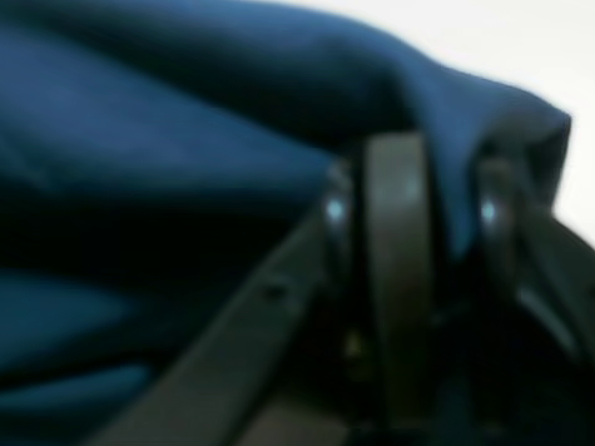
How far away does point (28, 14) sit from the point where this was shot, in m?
Around 0.175 m.

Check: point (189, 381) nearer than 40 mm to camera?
no

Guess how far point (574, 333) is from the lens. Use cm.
About 7.4 cm from the camera.

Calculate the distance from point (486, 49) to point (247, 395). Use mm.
About 238 mm, straight-line.

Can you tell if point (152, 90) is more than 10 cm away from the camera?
yes

